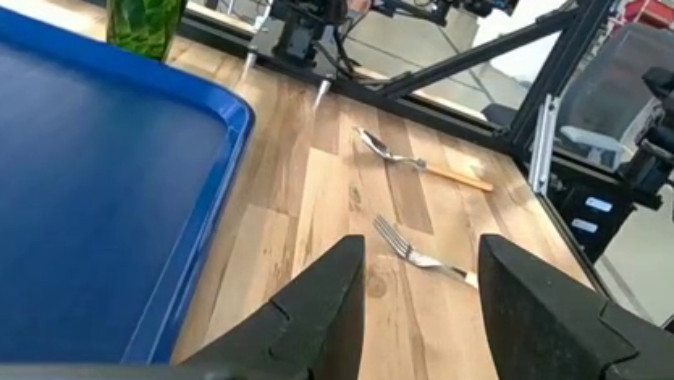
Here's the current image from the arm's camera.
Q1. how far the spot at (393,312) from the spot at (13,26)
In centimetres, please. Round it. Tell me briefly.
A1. Around 46 cm, point to point.

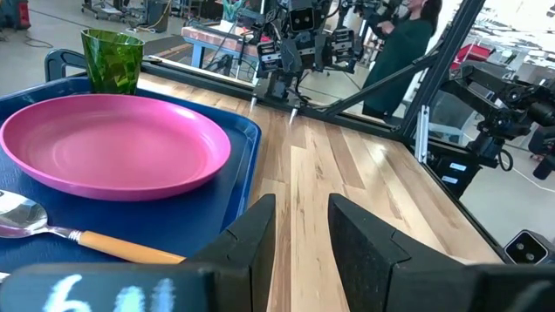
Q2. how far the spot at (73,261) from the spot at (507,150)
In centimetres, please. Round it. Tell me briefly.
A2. Around 107 cm, point to point.

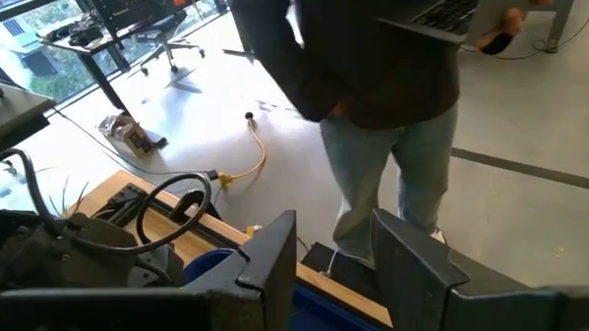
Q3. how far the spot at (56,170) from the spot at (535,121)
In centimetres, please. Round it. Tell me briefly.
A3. Around 325 cm, point to point.

